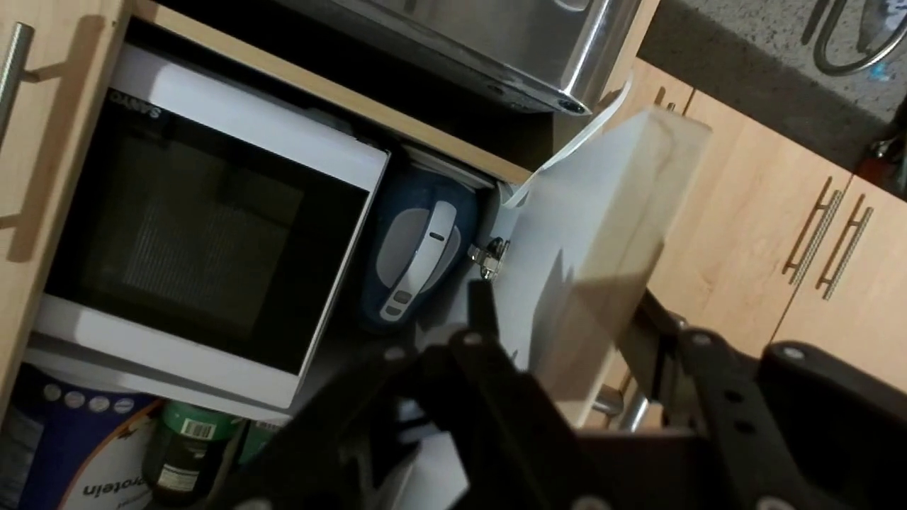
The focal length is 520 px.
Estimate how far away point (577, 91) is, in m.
0.43
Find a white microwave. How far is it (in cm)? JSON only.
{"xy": [213, 213], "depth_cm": 49.0}
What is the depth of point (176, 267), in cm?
49.6
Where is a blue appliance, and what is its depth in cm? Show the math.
Position in the image: (421, 256)
Edge pixels: (386, 331), (441, 174)
Apparent span = √((441 − 386)² + (331 − 174)²) = 166 px
Physical span ≈ 20.9 cm
Distance from the camera = focal length × physical span / apparent span = 520 × 20.9 / 166 = 65.5 cm
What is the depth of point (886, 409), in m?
0.10
